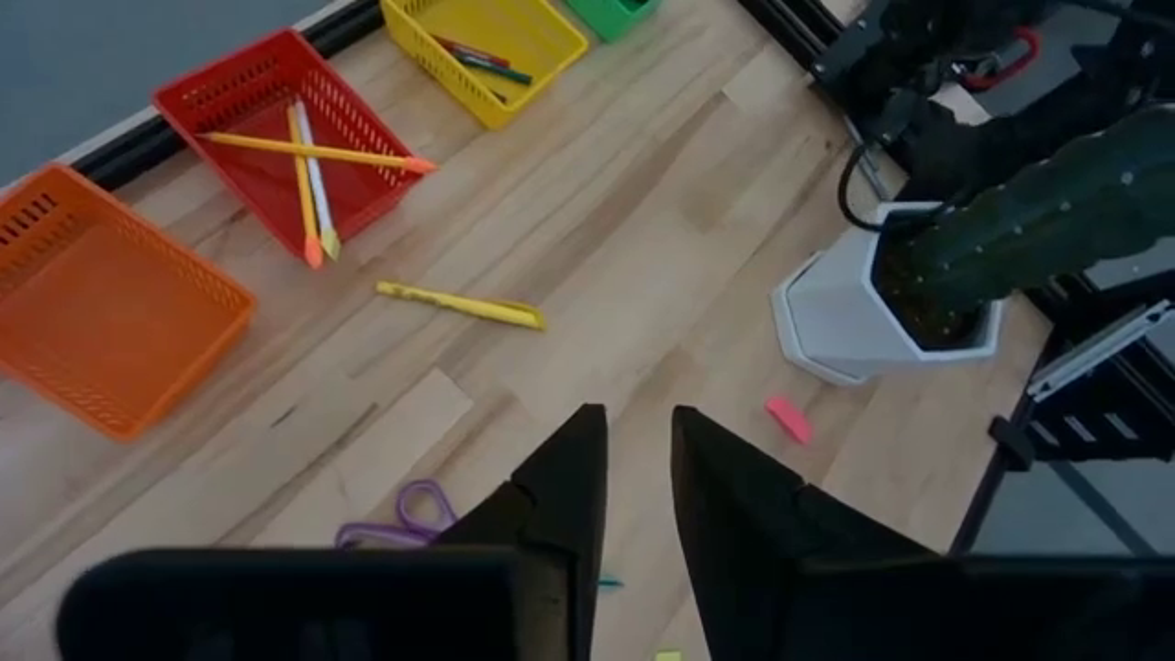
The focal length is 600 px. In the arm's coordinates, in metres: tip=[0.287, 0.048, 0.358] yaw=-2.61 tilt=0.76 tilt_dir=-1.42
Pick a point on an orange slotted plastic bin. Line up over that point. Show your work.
Orange slotted plastic bin: at (123, 313)
Where the gripper would land: (440, 521)
Error right in the picture ≈ -0.226 m
Error up in the picture ≈ 0.132 m
Picture right, in the arm's axes = (cos(yaw), sin(yaw)) = (cos(-2.61), sin(-2.61)) = (-0.862, -0.507)
Picture up, in the arm's axes = (-sin(yaw), cos(yaw)) = (0.507, -0.862)
Move = error right × picture right + error up × picture up = -0.226 × (-0.862, -0.507) + 0.132 × (0.507, -0.862) = (0.262, 0.001) m
Target = tip + move = (0.287, 0.048) + (0.262, 0.001) = (0.549, 0.049) m
Length of the move = √(0.262² + 0.001²) = 0.262 m
Lined up before moving (within 0.02 m)? 0.262 ≥ 0.02, so no
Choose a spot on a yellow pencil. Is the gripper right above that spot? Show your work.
Yellow pencil: at (410, 164)
Where the gripper would land: (440, 521)
Error right in the picture ≈ -0.052 m
Error up in the picture ≈ 0.244 m
Picture right, in the arm's axes = (cos(yaw), sin(yaw)) = (cos(-2.61), sin(-2.61)) = (-0.862, -0.507)
Picture up, in the arm's axes = (-sin(yaw), cos(yaw)) = (0.507, -0.862)
Move = error right × picture right + error up × picture up = -0.052 × (-0.862, -0.507) + 0.244 × (0.507, -0.862) = (0.169, -0.184) m
Target = tip + move = (0.287, 0.048) + (0.169, -0.184) = (0.456, -0.136) m
Length of the move = √(0.169² + (-0.184)²) = 0.250 m
Lined up (within 0.02 m)? 0.250 ≥ 0.02, so no
